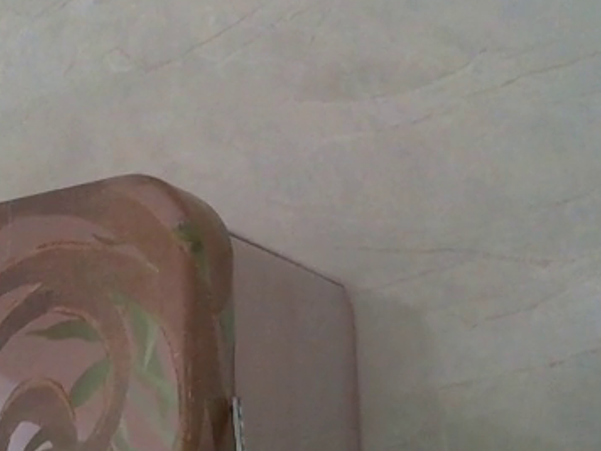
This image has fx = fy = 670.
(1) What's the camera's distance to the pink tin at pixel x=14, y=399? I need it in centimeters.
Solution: Around 10.7 centimeters.
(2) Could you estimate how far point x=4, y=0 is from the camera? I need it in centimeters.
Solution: I'd estimate 26.8 centimeters.
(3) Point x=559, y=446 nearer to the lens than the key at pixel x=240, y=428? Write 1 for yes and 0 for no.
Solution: 0
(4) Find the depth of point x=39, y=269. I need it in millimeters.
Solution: That's 110 millimeters.
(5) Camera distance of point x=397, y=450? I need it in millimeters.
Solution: 165 millimeters or so.
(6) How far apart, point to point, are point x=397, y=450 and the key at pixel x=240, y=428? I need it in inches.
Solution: Around 2.9 inches.
